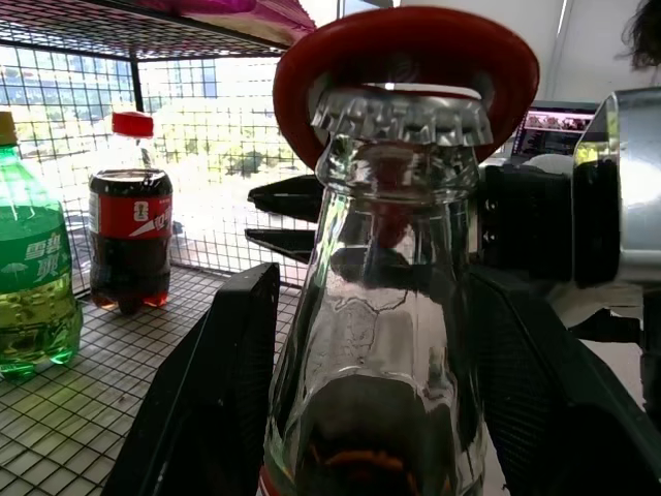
**Question:** Depth reading at point (113, 326) (mm)? Number only.
**Answer:** 310

**Question:** Tell me the distance from the camera to point (308, 471). Report lengths in mm. Number only.
**Answer:** 77

**Question:** From the camera, how far is point (369, 196) (mm)? Number only.
**Answer:** 75

**Question:** Is it point (293, 125) or point (127, 32) that's closer to the camera?
**Answer:** point (293, 125)

